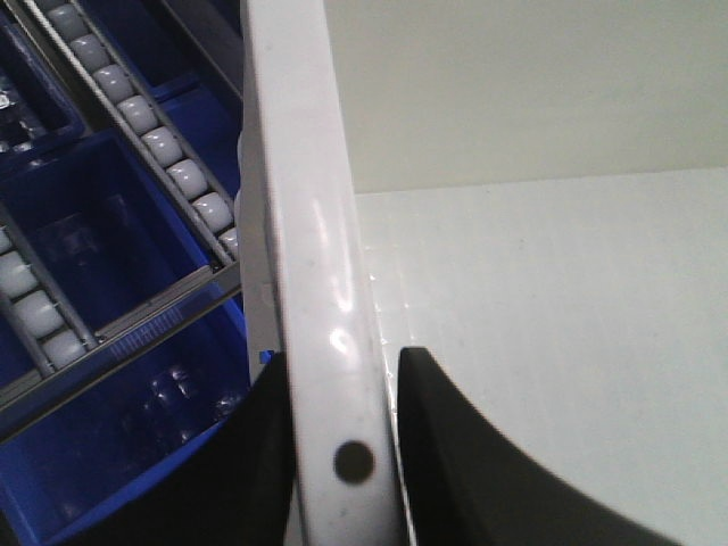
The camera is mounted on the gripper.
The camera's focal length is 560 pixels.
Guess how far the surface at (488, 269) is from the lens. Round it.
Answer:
33 centimetres from the camera.
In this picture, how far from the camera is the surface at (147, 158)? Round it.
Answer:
Roughly 48 centimetres from the viewpoint.
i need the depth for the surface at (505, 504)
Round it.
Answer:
Somewhere near 7 centimetres.
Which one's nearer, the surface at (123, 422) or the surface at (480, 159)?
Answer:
The surface at (480, 159) sits closer.
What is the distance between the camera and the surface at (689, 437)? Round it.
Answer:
Approximately 31 centimetres.
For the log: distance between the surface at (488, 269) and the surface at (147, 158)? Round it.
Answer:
That's roughly 30 centimetres.
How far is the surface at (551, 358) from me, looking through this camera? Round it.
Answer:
Depth: 32 centimetres.
